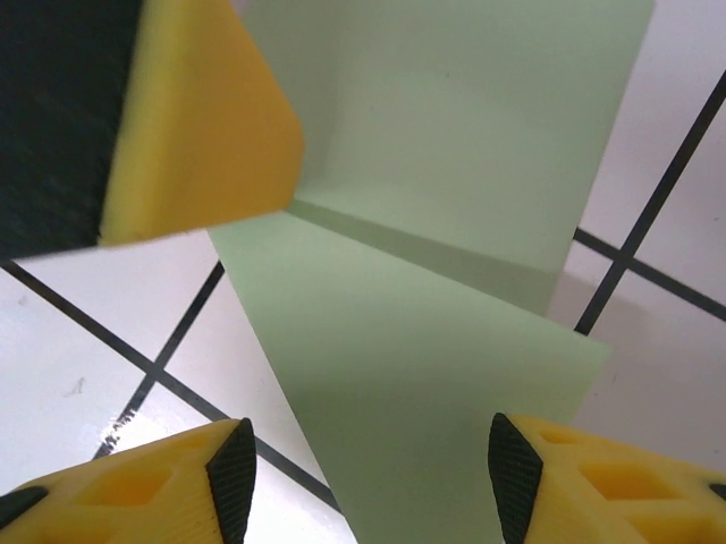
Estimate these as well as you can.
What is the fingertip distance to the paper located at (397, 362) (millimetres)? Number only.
37
